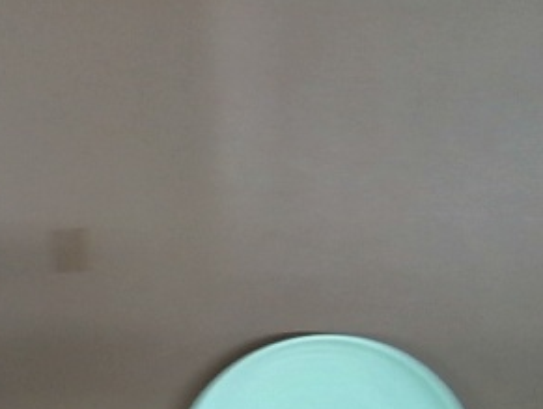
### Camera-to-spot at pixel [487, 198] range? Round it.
20 inches

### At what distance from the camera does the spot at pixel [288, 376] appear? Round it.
19 inches

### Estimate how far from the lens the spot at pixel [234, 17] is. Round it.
19 inches

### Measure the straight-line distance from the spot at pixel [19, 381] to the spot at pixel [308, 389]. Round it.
8 inches

